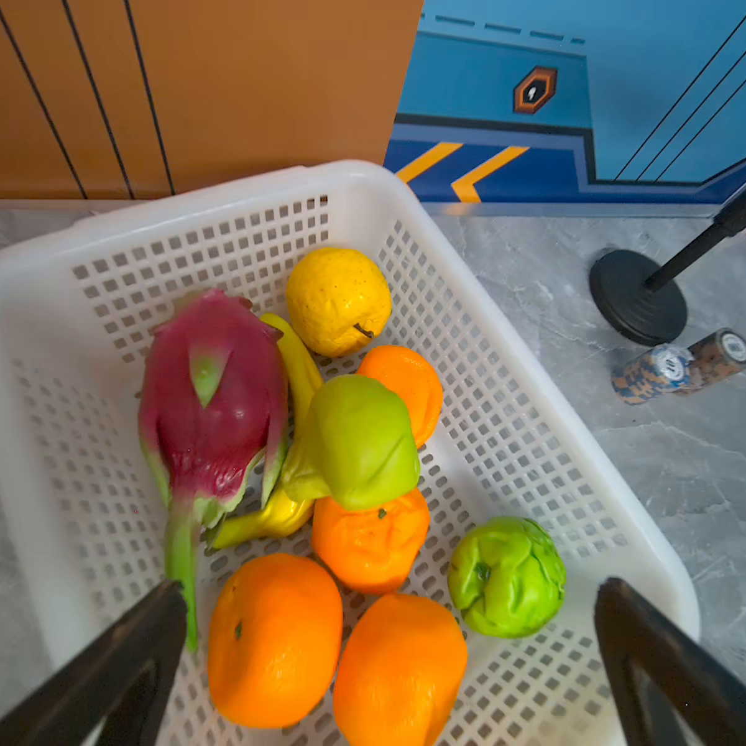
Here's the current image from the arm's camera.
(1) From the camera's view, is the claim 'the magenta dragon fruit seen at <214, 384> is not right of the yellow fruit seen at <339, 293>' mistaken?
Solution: No
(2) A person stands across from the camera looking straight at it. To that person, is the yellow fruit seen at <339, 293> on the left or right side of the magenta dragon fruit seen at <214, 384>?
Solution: Left
